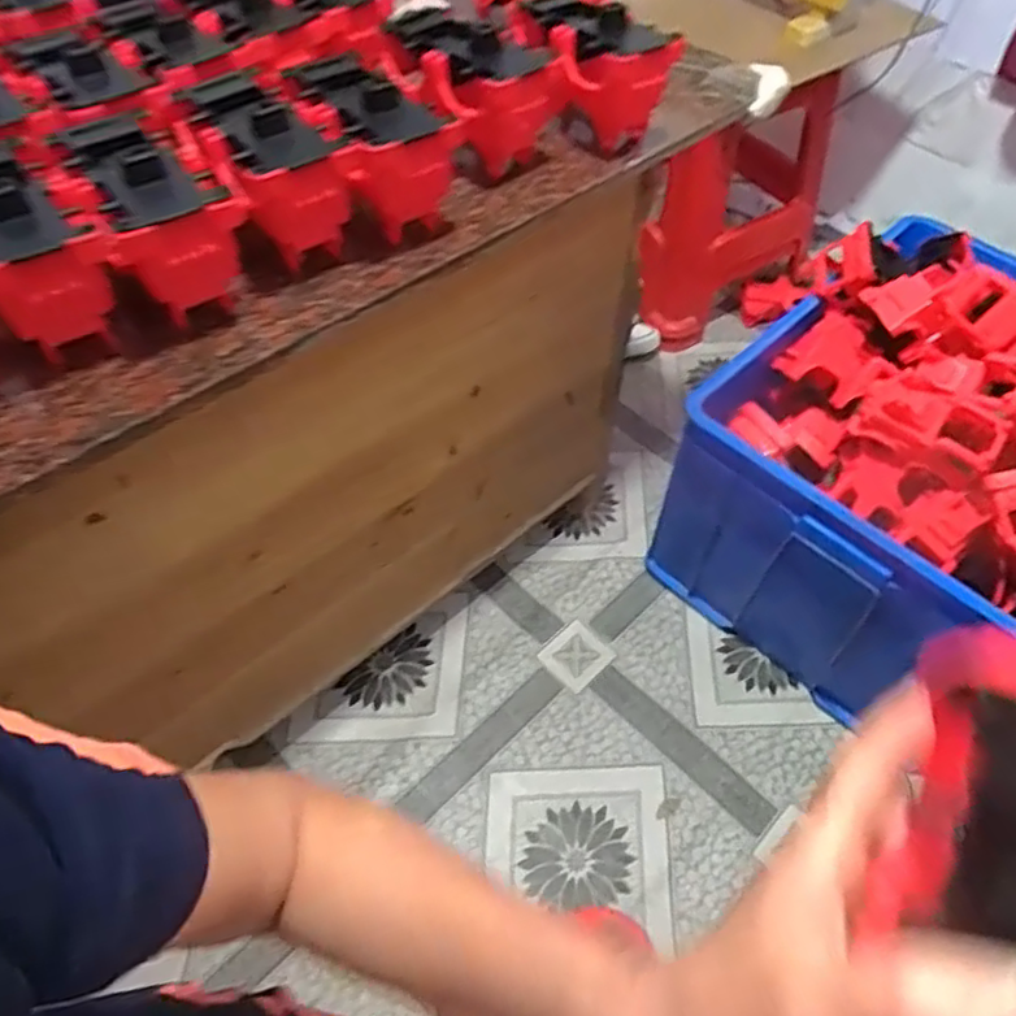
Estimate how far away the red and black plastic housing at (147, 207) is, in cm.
52.9
